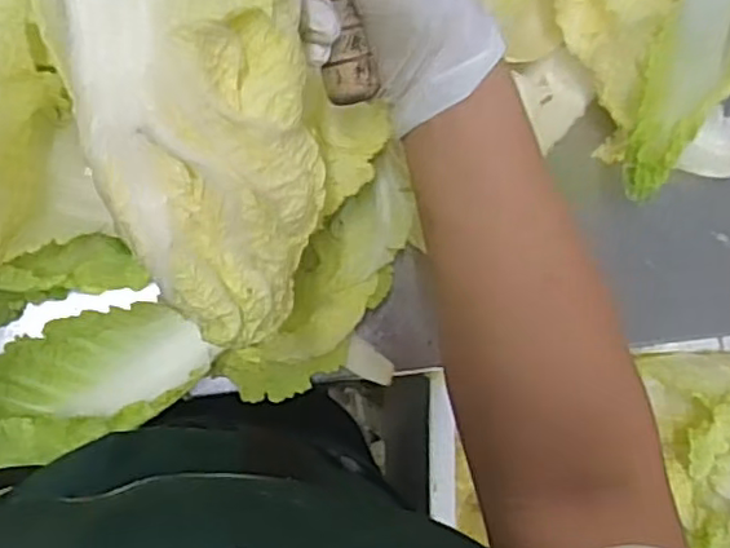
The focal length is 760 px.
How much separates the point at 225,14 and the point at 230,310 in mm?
114

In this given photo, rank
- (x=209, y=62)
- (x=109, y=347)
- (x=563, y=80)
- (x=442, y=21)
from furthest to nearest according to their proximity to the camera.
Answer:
(x=563, y=80) → (x=109, y=347) → (x=442, y=21) → (x=209, y=62)

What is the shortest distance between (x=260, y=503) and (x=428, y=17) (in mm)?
211

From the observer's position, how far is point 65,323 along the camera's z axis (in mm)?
471

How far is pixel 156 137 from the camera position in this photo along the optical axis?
26.2cm

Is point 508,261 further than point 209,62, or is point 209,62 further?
point 508,261

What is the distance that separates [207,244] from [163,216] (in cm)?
2.3

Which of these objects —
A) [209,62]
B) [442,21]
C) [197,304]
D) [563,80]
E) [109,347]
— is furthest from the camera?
[563,80]

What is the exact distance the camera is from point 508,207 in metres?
0.342

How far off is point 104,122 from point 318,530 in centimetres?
16.2

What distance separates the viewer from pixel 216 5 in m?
0.254

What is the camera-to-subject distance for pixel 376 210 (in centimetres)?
46.9

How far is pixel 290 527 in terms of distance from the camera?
0.272 m

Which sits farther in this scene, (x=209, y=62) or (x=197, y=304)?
(x=197, y=304)

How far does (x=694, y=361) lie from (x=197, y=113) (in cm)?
49.7

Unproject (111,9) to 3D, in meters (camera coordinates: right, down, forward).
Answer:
(-0.082, -0.085, 0.242)

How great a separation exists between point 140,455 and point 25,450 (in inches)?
4.60

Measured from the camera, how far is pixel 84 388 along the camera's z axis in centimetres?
47.6

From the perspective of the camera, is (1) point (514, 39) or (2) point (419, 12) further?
(1) point (514, 39)

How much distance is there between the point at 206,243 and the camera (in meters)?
0.290

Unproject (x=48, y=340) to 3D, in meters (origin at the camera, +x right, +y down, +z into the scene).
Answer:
(-0.198, 0.042, 0.470)

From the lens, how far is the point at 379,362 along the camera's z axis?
1.645ft

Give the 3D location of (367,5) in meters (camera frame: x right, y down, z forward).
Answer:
(0.001, -0.114, 0.322)
